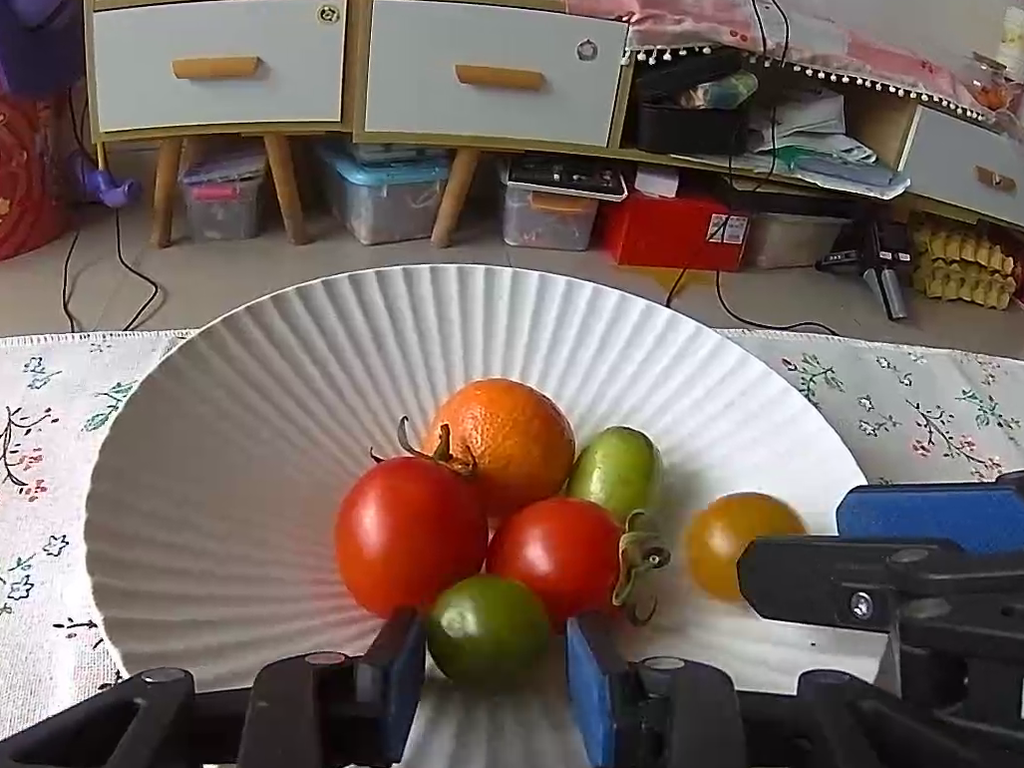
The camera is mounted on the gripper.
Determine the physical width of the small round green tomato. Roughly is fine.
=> 25 millimeters
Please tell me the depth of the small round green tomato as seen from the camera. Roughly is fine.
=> 149 millimeters
